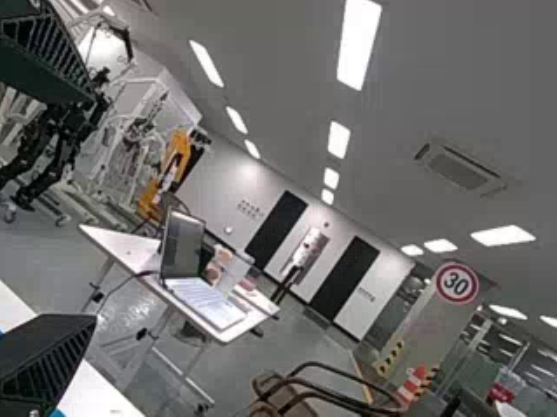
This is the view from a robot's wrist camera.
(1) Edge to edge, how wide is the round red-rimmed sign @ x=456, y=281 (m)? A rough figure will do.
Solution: 0.48
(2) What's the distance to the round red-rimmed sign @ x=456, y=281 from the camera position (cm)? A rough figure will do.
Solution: 431
